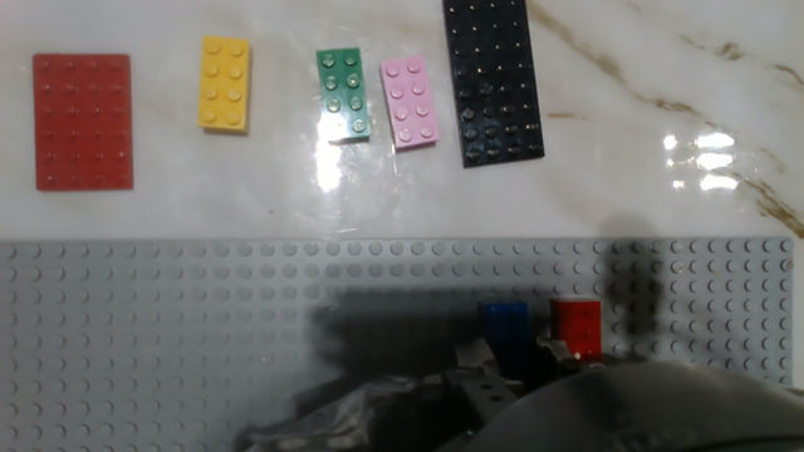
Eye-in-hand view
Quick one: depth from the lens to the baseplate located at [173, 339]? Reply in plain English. In camera coordinates, the baseplate located at [173, 339] has a depth of 206 millimetres.
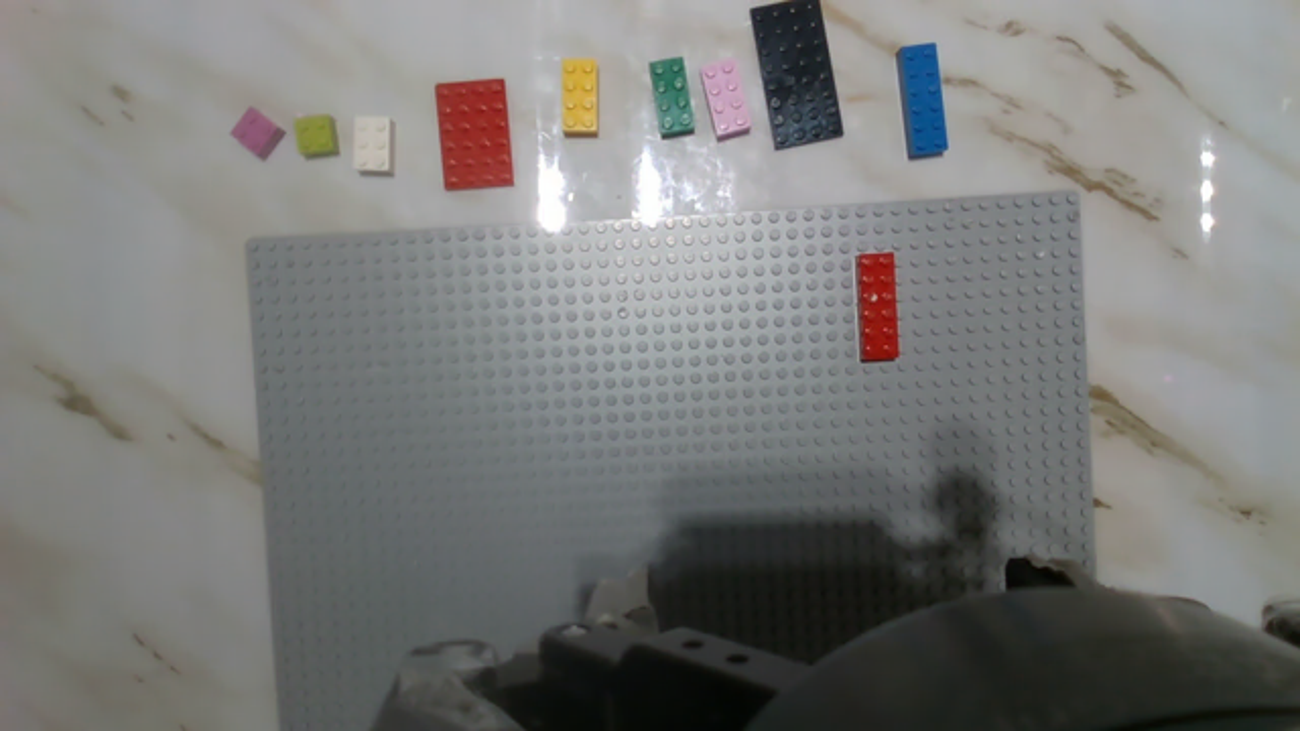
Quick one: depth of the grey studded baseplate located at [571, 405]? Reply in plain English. In camera coordinates, the grey studded baseplate located at [571, 405] has a depth of 426 millimetres.
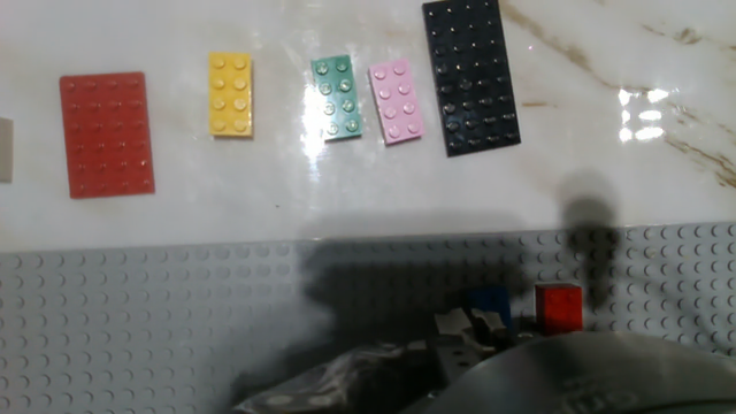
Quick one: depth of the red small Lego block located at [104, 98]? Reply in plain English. In camera coordinates, the red small Lego block located at [104, 98] has a depth of 206 millimetres.
